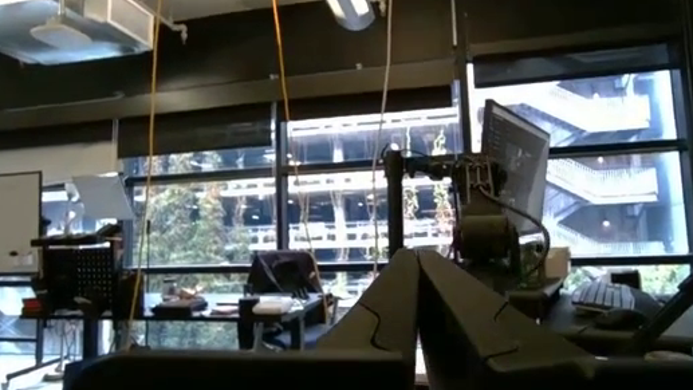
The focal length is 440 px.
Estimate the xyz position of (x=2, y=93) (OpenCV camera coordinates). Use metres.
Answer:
(-3.095, -0.916, 3.979)

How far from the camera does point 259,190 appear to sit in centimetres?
351.0

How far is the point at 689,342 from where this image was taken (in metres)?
0.762

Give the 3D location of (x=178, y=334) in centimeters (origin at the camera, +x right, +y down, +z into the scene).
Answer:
(-128.6, 107.2, 337.5)

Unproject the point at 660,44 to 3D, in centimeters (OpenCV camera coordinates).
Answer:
(217.8, -104.3, 289.9)

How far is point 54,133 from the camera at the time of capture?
12.811ft

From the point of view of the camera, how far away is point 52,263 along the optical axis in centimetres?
236.9

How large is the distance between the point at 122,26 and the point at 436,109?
2400 mm

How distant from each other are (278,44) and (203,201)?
140.4cm

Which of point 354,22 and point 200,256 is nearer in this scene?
point 354,22

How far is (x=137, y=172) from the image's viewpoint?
3.724 m

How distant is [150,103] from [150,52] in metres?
0.444

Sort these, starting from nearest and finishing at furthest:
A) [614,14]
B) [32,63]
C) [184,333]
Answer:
[614,14] → [184,333] → [32,63]

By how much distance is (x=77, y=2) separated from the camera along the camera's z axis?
307.7cm

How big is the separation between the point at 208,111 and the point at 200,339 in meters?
1.802

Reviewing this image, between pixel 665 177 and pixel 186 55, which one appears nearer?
pixel 665 177

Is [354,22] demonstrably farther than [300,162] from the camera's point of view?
No

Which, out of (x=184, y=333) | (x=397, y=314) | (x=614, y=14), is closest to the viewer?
(x=397, y=314)

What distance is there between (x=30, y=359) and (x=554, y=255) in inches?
173.22

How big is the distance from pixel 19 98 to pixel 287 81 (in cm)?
251.0

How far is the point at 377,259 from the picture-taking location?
3.292m

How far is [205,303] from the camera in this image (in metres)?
2.418

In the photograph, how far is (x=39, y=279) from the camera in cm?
237.7
